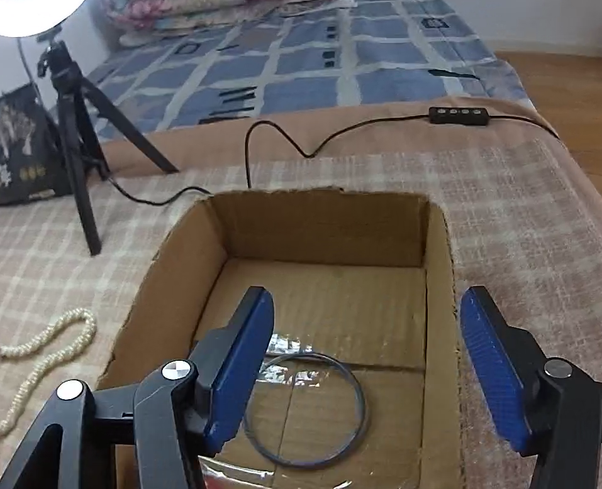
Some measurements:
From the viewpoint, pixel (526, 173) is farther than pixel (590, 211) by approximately 0.048 metres.
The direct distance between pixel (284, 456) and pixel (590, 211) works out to 0.297 metres.
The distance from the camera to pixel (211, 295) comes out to 0.281 metres.
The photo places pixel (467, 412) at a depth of 0.192 metres.
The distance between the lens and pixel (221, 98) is 0.575 metres.
